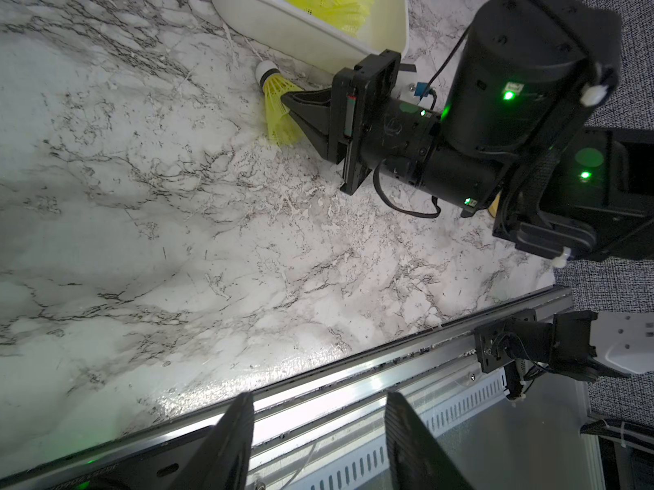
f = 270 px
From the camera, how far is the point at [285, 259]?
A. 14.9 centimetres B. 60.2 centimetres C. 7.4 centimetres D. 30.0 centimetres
D.
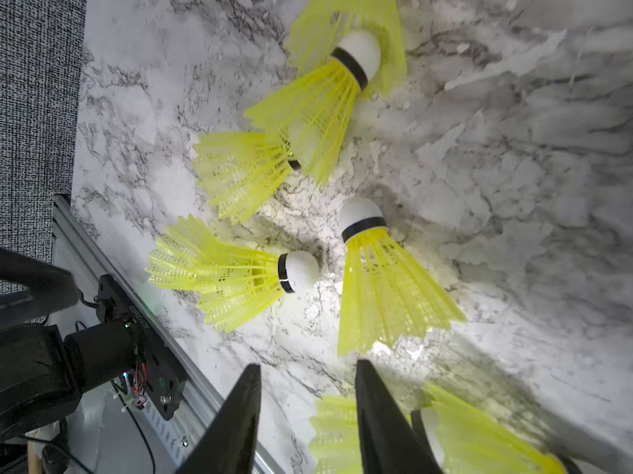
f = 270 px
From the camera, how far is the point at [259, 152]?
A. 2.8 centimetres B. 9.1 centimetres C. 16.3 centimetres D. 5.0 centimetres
C.
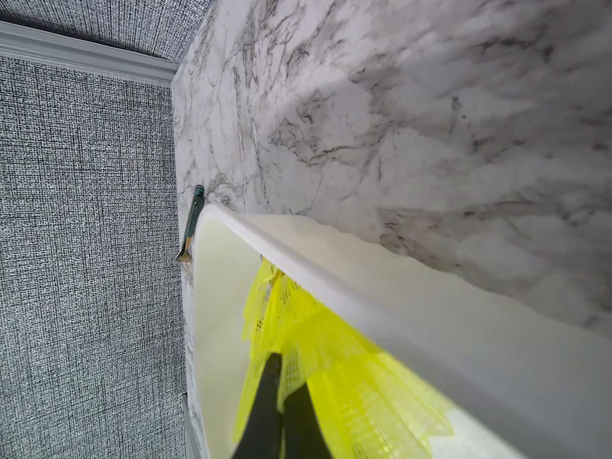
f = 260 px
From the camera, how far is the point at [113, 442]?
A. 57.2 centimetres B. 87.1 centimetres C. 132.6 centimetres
A.
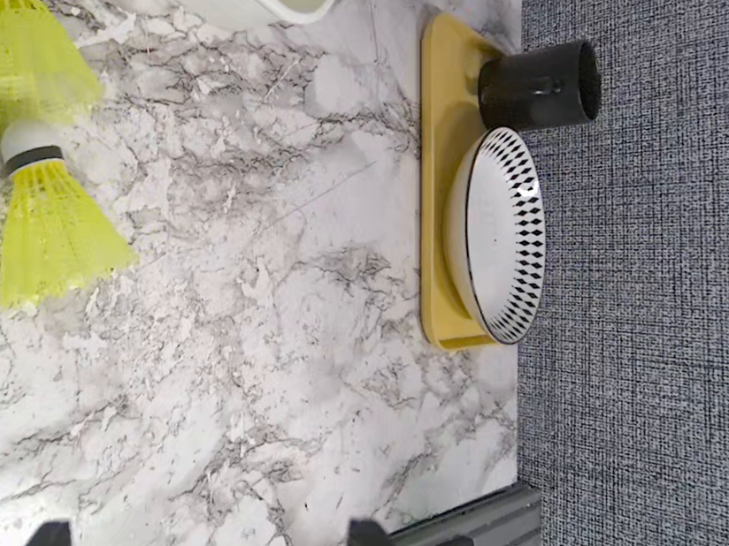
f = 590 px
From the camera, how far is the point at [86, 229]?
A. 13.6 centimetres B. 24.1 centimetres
B.
